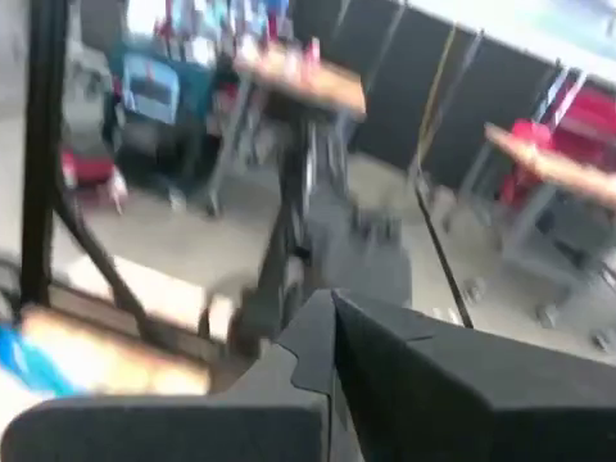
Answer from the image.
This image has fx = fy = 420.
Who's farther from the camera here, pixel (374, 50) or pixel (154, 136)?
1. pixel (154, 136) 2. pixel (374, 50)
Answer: 2
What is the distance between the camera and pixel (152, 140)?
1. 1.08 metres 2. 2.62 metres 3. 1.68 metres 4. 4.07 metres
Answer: 2
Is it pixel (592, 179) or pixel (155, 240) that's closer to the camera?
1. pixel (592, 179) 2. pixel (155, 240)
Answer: 2
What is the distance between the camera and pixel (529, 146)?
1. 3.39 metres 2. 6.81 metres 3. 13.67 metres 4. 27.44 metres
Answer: 1
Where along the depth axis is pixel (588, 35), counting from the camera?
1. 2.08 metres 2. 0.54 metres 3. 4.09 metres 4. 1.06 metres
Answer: 3
